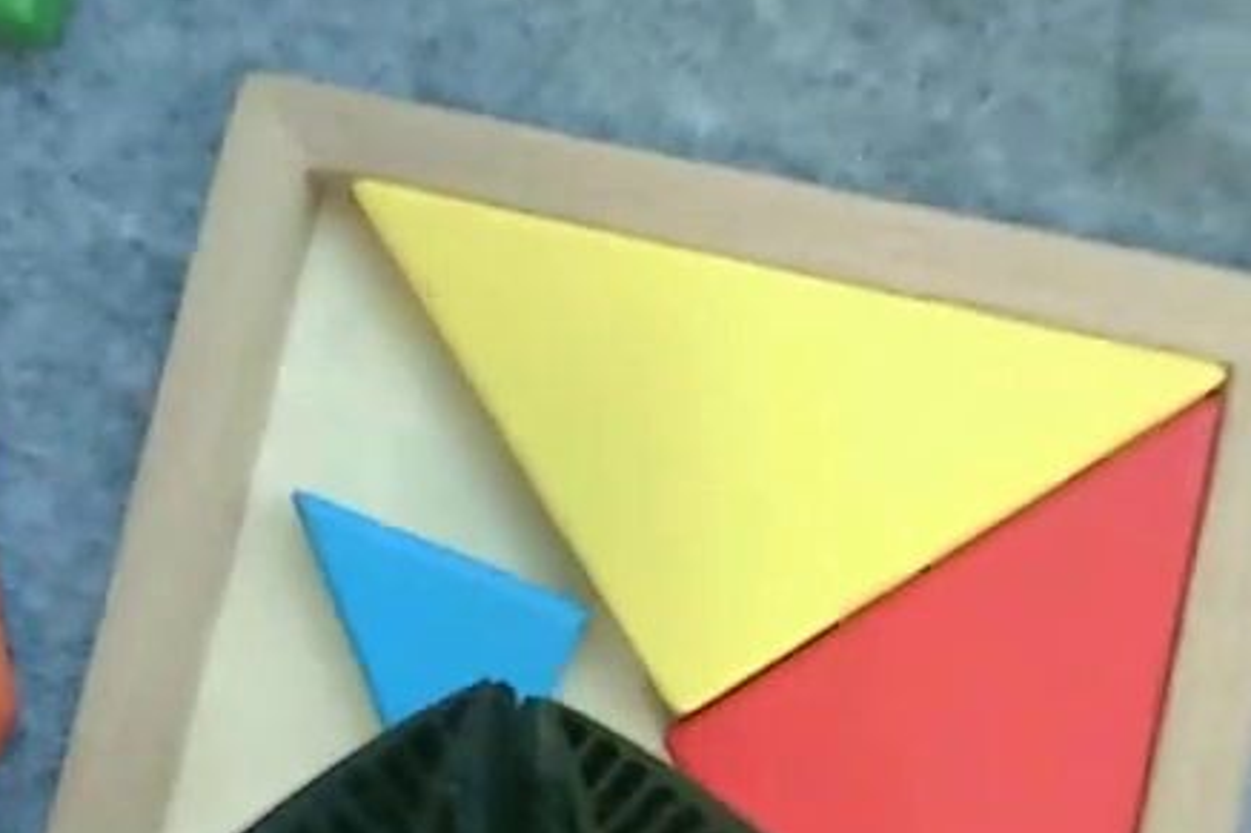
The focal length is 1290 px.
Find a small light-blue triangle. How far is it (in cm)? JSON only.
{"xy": [436, 614], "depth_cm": 14.0}
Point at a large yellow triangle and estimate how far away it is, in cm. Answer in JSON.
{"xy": [765, 442], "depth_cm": 13.8}
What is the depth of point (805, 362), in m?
0.14
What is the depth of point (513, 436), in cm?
13.9
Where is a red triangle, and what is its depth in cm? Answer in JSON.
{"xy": [969, 742], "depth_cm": 13.4}
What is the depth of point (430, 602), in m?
0.14
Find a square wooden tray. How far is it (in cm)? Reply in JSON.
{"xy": [734, 196], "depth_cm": 14.1}
